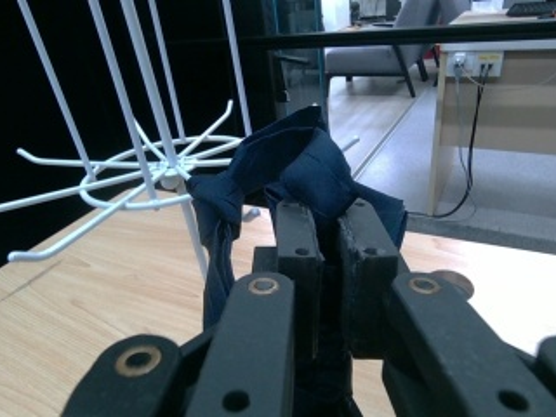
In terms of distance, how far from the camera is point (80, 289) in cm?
45.9

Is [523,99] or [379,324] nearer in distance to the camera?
[379,324]

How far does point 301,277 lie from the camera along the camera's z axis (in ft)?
0.257

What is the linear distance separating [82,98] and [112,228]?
84.5 centimetres

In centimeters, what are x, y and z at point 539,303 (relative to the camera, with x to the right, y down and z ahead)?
(24.7, 8.9, 34.5)

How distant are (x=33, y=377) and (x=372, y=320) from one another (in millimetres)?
394

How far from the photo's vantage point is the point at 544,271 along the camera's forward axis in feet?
1.240

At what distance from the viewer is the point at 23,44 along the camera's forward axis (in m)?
1.031

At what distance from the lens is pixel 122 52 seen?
1.269m

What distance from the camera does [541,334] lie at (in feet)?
1.040

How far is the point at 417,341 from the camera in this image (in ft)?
0.195

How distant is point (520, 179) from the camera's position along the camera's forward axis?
5.554ft

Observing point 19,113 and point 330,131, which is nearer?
point 19,113

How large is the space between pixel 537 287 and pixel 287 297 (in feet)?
1.293

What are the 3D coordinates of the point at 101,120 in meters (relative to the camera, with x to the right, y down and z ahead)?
(-0.598, -0.299, 1.302)

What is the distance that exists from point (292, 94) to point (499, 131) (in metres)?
0.812

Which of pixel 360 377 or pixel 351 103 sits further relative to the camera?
pixel 351 103
